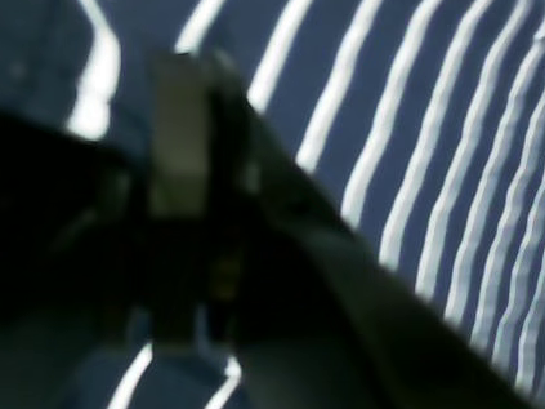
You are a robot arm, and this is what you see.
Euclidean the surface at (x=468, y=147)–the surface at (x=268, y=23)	0.120 m
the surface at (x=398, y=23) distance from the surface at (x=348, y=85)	0.035 m
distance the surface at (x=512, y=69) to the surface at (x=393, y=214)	0.102 m
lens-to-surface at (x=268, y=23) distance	0.182 m
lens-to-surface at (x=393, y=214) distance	0.238 m
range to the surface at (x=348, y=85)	0.212 m
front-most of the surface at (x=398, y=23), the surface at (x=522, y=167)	the surface at (x=398, y=23)
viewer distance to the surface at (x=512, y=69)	0.299 m
